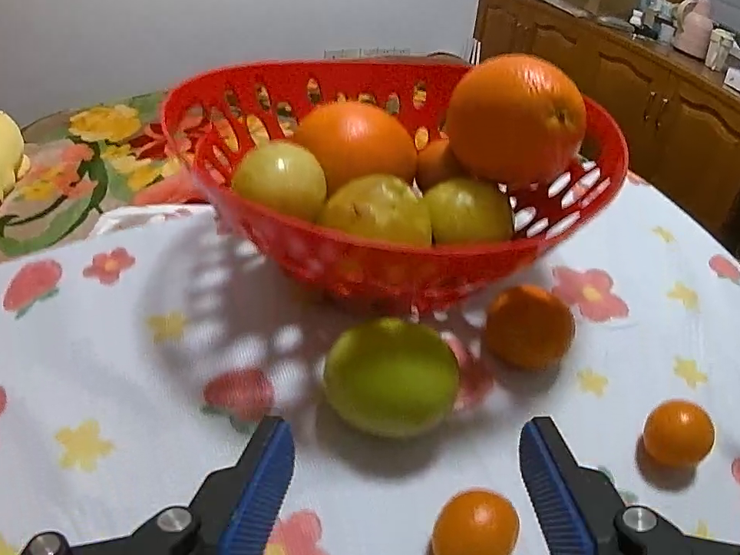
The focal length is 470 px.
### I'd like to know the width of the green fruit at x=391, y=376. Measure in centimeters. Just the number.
5.4

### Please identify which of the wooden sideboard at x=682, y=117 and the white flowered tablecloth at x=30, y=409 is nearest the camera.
white flowered tablecloth

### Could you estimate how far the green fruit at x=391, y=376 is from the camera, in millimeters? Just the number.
175

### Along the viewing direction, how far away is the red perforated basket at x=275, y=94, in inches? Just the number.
11.3

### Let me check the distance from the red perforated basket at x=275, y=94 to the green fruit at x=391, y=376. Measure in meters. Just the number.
0.219

